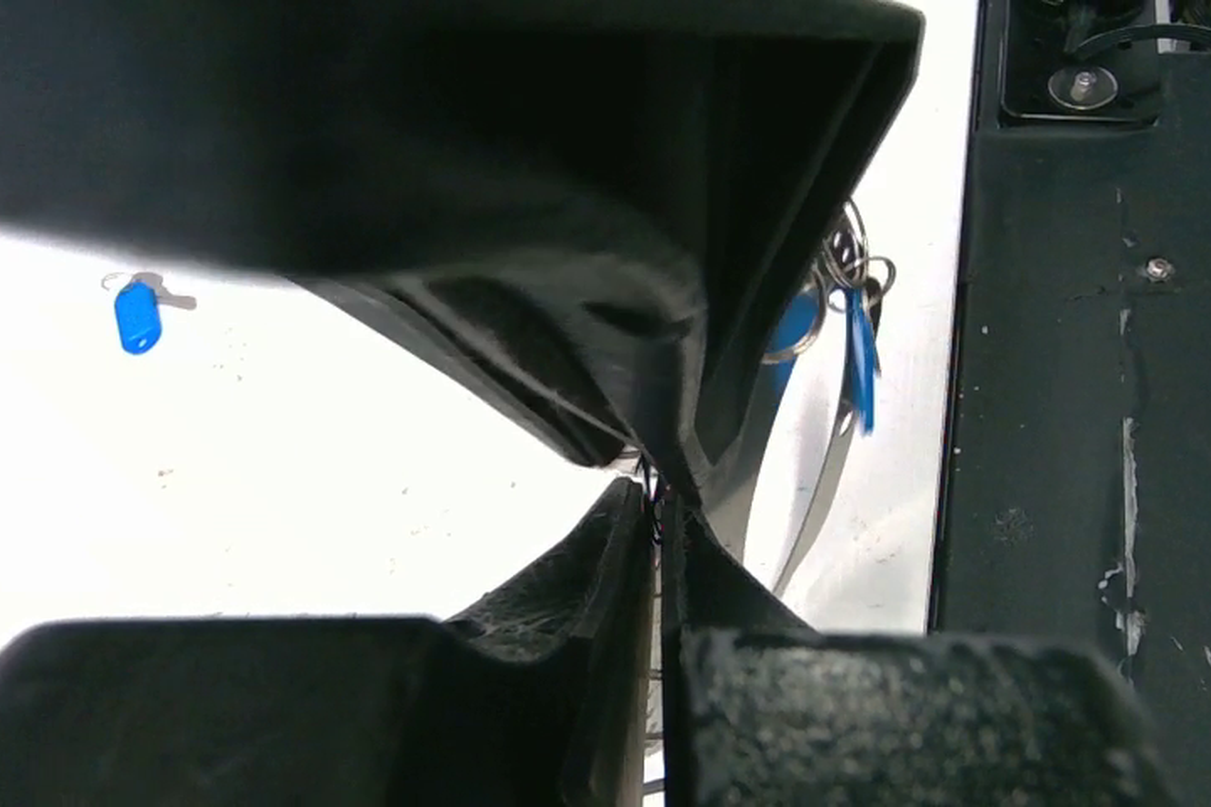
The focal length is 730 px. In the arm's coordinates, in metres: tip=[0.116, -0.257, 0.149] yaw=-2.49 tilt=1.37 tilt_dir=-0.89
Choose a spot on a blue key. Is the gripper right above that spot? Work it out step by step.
Blue key: pixel (137, 310)
Going straight down, the gripper lands at: (728, 629)
Error right in the image: about -0.324 m
Error up in the image: about 0.178 m
Image right, in the arm's axes = (cos(yaw), sin(yaw)) = (cos(-2.49), sin(-2.49)) = (-0.795, -0.606)
Image up, in the arm's axes = (-sin(yaw), cos(yaw)) = (0.606, -0.795)
Move = error right * image right + error up * image up = -0.324 * (-0.795, -0.606) + 0.178 * (0.606, -0.795) = (0.365, 0.055) m
New position = tip + move = (0.116, -0.257) + (0.365, 0.055) = (0.481, -0.202) m
Distance to move = sqrt(0.365^2 + 0.055^2) = 0.369 m
Lined up (within 0.02 m)? 0.369 >= 0.02, so no
